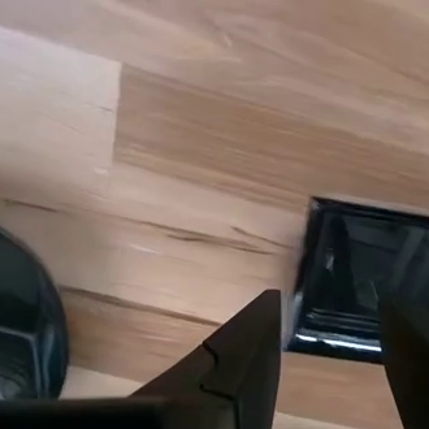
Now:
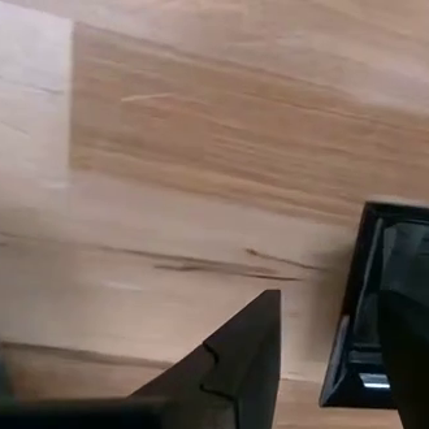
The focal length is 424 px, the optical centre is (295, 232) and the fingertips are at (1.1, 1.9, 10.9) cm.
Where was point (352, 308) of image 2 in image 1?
[307, 280]
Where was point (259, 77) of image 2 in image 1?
[246, 105]
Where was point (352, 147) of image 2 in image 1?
[310, 157]
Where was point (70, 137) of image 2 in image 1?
[115, 139]
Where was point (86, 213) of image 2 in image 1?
[121, 194]
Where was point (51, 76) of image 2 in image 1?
[104, 98]
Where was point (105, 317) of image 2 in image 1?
[129, 272]
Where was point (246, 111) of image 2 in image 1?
[236, 128]
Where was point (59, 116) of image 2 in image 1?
[108, 125]
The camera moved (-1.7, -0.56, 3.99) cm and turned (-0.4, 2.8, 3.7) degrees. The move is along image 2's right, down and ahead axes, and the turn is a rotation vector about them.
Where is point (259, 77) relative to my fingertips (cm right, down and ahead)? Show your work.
Same point in image 1: (246, 105)
Lens distortion: small
With the camera's turn undone = (246, 105) rotated by (0.4, -2.8, -3.7) degrees = (216, 105)
Disparity in x = 216 - 259 = -43 px
Pixels from centre = 216 - 295 = -79 px
Depth = (focal length * move right - pixels from centre * move ahead) / disparity = (424 * (-1.7) - (-79) * 3.99) / (-43) = (-720.8 - (-315.21)) / (-43) = -405.59 / (-43) = 9.4 cm
Right of the camera = (x - centre x) * depth / focal length = (259 - 295) * 9.4 / 424 = -0.8 cm
Down from the camera = (y - centre y) * depth / focal length = (77 - 232) * 9.4 / 424 = -3.4 cm
From the fingertips = (right, down, depth) - fingertips = (-0.8, -3.4, 9.4) - (1.1, 1.9, 10.9) = (-1.9, -5.3, -1.5) cm
Between the fingers? no
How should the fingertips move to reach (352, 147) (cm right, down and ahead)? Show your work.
Same point in image 1: (310, 157)
Lens distortion: small
With the camera's turn undone = (310, 157) rotated by (0.4, -2.8, -3.7) degrees = (284, 154)
Disparity in x = 284 - 352 = -68 px
Pixels from centre = 284 - 295 = -11 px
Depth = (focal length * move right - pixels from centre * move ahead) / disparity = (424 * (-1.7) - (-11) * 3.99) / (-68) = (-720.8 - (-43.89)) / (-68) = -676.91 / (-68) = 10.0 cm
Right of the camera = (x - centre x) * depth / focal length = (352 - 295) * 10.0 / 424 = 1.3 cm
Down from the camera = (y - centre y) * depth / focal length = (147 - 232) * 10.0 / 424 = -2.0 cm
From the fingertips = (right, down, depth) - fingertips = (1.3, -2.0, 10.0) - (1.1, 1.9, 10.9) = (0.2, -3.9, -0.9) cm
Between the fingers? no
